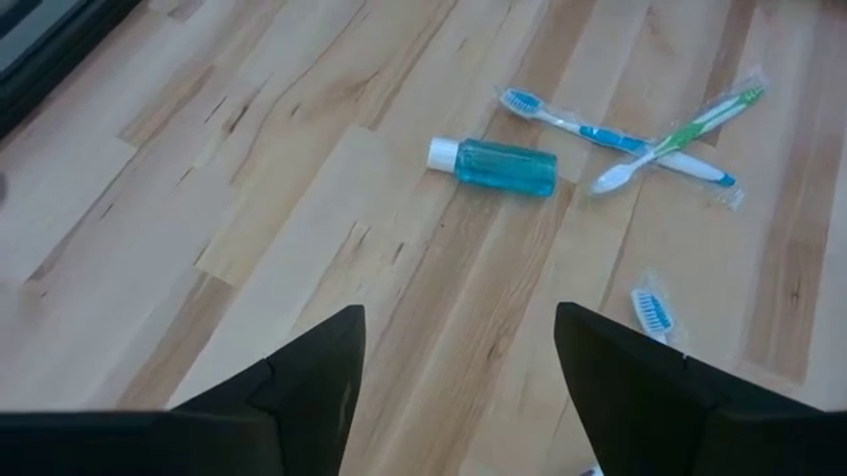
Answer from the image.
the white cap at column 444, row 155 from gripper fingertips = 0.209 m
